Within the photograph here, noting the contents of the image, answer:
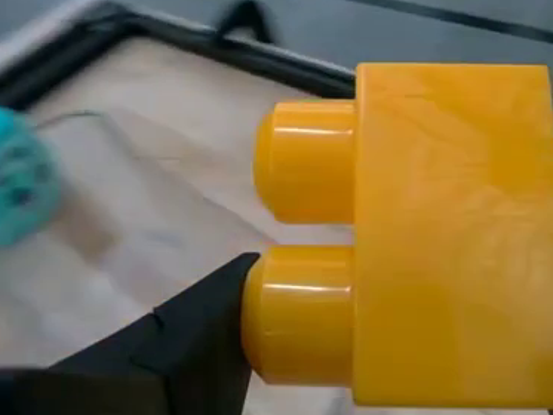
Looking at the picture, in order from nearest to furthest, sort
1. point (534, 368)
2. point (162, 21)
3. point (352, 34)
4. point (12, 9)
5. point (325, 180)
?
point (534, 368) < point (325, 180) < point (162, 21) < point (352, 34) < point (12, 9)

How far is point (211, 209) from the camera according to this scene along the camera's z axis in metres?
0.380

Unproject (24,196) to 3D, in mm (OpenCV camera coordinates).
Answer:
(-192, -9, 403)

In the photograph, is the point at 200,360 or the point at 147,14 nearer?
the point at 200,360

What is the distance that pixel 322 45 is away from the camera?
2.169m

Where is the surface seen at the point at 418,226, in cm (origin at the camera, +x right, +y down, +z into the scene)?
(2.4, 0.3, 7.9)

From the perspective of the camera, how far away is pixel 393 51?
79.09 inches

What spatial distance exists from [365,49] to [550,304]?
213.8 centimetres

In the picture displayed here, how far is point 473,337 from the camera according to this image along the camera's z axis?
73 millimetres

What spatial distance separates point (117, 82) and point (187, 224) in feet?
0.774

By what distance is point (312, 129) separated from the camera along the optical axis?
0.301 feet

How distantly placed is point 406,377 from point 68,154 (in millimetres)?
456

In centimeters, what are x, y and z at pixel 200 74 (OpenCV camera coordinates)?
(-7.5, -13.5, 50.4)

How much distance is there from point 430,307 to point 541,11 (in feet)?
7.598

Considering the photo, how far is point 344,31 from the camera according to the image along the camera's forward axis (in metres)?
2.190

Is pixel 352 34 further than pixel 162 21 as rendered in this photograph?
Yes

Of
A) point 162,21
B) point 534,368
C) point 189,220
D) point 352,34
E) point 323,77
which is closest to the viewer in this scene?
point 534,368

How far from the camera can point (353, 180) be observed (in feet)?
0.292

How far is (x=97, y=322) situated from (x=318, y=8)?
2.328m

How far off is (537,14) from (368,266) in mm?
2301

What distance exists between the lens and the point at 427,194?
81 mm

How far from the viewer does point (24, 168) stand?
398mm
